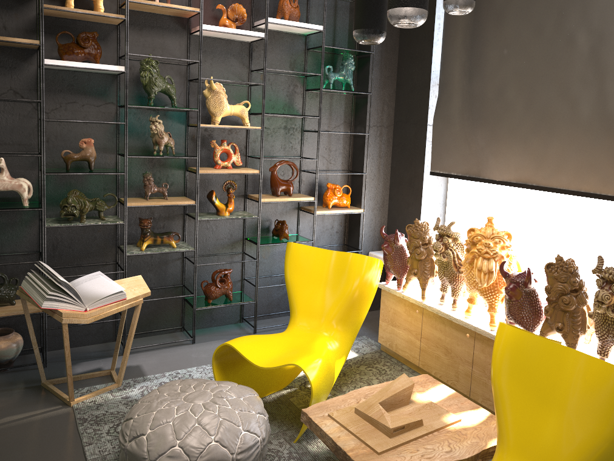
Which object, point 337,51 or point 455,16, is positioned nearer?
point 455,16

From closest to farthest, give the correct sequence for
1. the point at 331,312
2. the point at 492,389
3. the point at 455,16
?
the point at 492,389
the point at 331,312
the point at 455,16

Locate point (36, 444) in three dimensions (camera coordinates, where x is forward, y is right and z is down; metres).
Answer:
(2.77, -1.36, 1.07)

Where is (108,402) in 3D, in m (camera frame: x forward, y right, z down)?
(3.18, -1.15, 0.99)

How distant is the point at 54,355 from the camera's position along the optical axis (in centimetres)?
378

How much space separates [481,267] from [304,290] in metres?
1.09

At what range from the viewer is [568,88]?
325cm

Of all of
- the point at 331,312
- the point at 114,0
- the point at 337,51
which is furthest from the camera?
the point at 337,51

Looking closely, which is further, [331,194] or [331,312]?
[331,194]

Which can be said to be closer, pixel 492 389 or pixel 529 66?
pixel 492 389

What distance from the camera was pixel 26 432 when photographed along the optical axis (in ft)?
9.42

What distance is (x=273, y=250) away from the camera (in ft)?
15.0

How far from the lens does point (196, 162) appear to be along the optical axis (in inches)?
161

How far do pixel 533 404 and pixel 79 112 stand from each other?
3.20 m

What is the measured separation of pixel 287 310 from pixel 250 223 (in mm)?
869

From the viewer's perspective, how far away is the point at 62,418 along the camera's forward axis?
3.01 meters

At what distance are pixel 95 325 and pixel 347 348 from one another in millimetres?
1877

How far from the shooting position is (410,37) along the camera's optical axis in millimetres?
4449

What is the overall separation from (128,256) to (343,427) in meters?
2.21

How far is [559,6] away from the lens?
3257mm

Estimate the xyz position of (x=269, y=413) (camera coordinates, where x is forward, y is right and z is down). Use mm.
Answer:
(3143, -213, 1041)

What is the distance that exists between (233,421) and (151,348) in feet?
5.72

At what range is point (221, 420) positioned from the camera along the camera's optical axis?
240 cm
